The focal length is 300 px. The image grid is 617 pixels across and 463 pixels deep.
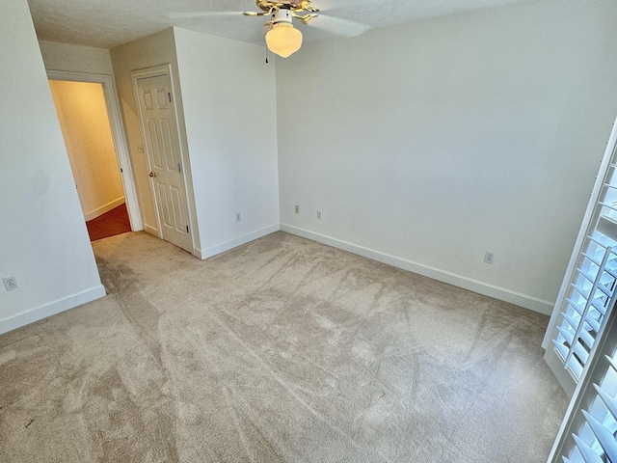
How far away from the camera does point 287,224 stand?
178 inches

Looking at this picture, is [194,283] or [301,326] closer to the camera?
[301,326]

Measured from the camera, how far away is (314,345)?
2258 mm

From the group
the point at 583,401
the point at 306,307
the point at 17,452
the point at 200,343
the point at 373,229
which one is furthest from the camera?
the point at 373,229

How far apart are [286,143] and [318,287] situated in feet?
6.95

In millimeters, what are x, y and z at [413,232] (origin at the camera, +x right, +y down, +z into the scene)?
(1148, 16, 3260)

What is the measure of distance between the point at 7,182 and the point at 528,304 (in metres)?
4.38

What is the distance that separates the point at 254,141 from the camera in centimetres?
392

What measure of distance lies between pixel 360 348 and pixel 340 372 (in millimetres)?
288

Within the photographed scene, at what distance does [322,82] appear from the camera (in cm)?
349

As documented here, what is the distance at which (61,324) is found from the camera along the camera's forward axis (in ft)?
8.17

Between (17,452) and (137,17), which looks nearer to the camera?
(17,452)

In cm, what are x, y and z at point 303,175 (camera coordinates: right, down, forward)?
(-7, -77, 407)

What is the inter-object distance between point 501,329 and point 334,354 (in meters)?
1.42

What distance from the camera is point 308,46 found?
3490 mm

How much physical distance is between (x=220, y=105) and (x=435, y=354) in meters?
3.29

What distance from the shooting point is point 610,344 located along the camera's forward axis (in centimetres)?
75

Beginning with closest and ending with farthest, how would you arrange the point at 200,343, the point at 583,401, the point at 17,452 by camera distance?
the point at 583,401 < the point at 17,452 < the point at 200,343

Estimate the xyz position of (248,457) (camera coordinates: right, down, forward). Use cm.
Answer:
(-30, 114, 150)

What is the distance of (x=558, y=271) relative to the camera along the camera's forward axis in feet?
8.18

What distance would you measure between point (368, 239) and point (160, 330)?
95.1 inches

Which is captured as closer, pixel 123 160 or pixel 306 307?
pixel 306 307

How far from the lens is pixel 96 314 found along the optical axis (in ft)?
8.60
